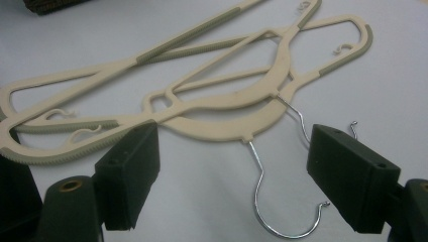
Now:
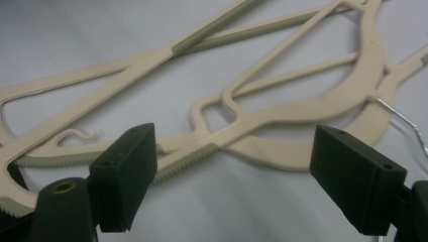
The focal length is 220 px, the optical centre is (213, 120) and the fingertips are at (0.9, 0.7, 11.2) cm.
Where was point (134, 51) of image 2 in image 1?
[110, 60]
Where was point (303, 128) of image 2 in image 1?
[220, 113]
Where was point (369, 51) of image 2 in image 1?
[279, 64]
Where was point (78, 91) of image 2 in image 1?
[65, 85]
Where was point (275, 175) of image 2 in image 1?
[193, 143]
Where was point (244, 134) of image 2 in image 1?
[175, 115]
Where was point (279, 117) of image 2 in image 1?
[202, 104]
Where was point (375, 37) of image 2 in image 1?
[285, 55]
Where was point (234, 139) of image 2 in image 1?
[167, 118]
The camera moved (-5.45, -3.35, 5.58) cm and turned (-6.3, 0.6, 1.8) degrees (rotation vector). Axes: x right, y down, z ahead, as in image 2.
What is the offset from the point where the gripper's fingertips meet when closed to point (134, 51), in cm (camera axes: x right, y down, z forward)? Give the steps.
Same point in image 1: (110, 60)
Lens distortion: small
Corrected for the turn = (110, 60) rotated by (6.3, -0.6, -1.8) degrees = (101, 36)
Disparity in x = 101 - 134 = -33 px
Pixels from centre = 101 - 213 = -112 px
Depth = (focal length · move right - pixels from centre · move ahead) / disparity = (220 · (-5.45) - (-112) · 5.58) / (-33) = (-1199 - (-624.96)) / (-33) = -574.04 / (-33) = 17.4 cm
Right of the camera = (x - centre x) · depth / focal length = (134 - 213) · 17.4 / 220 = -6.2 cm
Down from the camera = (y - centre y) · depth / focal length = (51 - 120) · 17.4 / 220 = -5.5 cm
Offset = (right, down, depth) - fingertips = (-6.2, -5.5, 17.4) - (0.9, 0.7, 11.2) = (-7.1, -6.2, 6.2) cm
Between the fingers? no
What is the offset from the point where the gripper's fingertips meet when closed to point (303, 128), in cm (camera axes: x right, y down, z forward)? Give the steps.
Same point in image 1: (220, 113)
Lens distortion: small
Corrected for the turn = (220, 113) rotated by (6.3, -0.6, -1.8) degrees = (217, 88)
Disparity in x = 217 - 303 = -86 px
Pixels from centre = 217 - 213 = 4 px
Depth = (focal length · move right - pixels from centre · move ahead) / disparity = (220 · (-5.45) - 4 · 5.58) / (-86) = (-1199 - 22.32) / (-86) = -1221.32 / (-86) = 14.2 cm
Right of the camera = (x - centre x) · depth / focal length = (303 - 213) · 14.2 / 220 = 5.8 cm
Down from the camera = (y - centre y) · depth / focal length = (128 - 120) · 14.2 / 220 = 0.5 cm
Offset = (right, down, depth) - fingertips = (5.8, 0.5, 14.2) - (0.9, 0.7, 11.2) = (4.9, -0.2, 3.0) cm
Between the fingers? no
